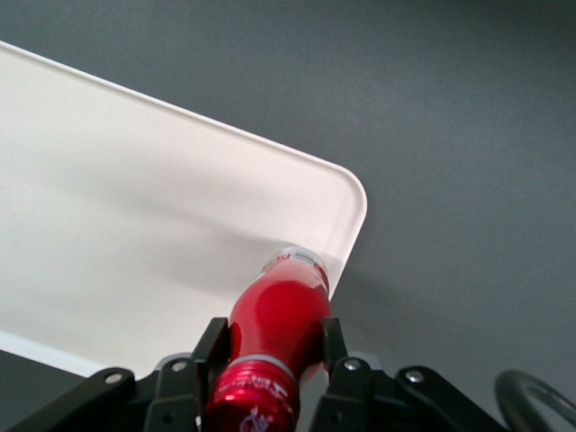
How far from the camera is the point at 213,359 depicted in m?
0.126

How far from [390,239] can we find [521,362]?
0.177 m

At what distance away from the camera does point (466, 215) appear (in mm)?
294

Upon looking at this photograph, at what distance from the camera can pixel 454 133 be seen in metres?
0.280

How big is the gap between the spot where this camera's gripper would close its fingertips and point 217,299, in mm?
168

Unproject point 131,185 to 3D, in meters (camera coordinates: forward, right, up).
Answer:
(0.291, -0.135, 0.026)

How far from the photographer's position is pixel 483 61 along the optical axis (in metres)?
0.269

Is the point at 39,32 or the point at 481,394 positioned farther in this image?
the point at 481,394

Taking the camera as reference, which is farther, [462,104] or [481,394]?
[481,394]

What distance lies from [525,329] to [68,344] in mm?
424

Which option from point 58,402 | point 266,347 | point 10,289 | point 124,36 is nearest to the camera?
point 58,402

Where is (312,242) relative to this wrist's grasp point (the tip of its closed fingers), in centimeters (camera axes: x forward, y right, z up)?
(14.4, 2.7, 3.1)

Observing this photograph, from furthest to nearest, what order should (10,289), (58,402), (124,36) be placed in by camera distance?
(10,289)
(124,36)
(58,402)

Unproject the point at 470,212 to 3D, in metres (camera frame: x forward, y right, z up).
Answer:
(0.294, 0.152, 0.003)

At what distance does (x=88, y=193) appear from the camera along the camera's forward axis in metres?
0.293

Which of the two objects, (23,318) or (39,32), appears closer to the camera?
(39,32)

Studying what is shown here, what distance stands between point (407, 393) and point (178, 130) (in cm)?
25.3

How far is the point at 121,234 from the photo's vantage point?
30.0cm

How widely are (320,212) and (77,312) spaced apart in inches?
9.46

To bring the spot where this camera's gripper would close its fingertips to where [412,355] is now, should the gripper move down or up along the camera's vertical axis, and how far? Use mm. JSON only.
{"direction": "down", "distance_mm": 76}

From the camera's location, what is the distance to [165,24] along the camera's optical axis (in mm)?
266

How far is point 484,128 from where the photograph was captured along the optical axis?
10.99 inches

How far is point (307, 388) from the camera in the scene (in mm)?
327

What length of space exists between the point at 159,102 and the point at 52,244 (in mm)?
159

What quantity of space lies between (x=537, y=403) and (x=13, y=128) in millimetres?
525

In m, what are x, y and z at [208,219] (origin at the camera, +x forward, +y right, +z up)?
(0.296, -0.071, -0.002)

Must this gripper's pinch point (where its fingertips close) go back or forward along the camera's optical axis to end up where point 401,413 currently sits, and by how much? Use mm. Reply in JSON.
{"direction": "back", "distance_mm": 61}
